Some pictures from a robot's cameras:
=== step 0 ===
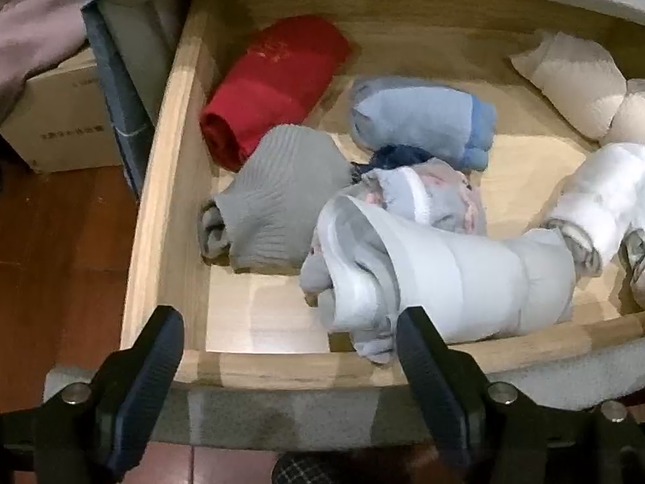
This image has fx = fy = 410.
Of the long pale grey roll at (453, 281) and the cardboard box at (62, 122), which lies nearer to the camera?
the long pale grey roll
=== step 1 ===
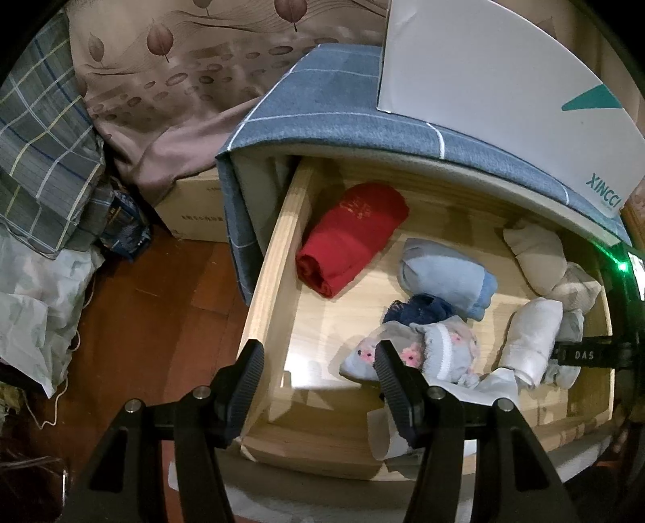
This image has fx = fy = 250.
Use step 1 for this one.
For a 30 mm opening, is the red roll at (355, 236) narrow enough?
nope
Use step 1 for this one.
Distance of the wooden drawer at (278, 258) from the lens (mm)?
169 mm or so.
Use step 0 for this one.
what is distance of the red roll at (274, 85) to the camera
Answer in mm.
The red roll at (274, 85) sits about 249 mm away.
